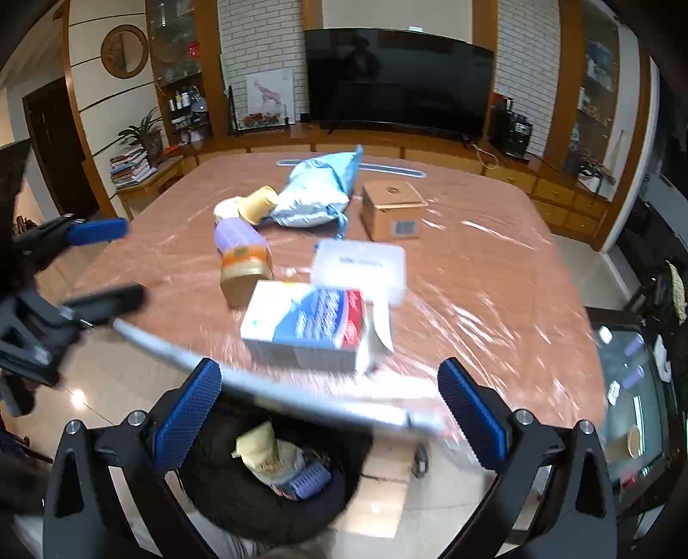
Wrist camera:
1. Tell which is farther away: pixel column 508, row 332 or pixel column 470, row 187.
Looks like pixel column 470, row 187.
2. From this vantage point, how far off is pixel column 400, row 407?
Roughly 16.8 centimetres.
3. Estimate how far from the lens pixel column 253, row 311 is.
About 17.4 centimetres from the camera.
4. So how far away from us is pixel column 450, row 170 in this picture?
I'd estimate 43.2 centimetres.
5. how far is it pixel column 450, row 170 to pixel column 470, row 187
About 7.1 centimetres apart.
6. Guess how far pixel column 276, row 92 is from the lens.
164.2 centimetres, roughly.
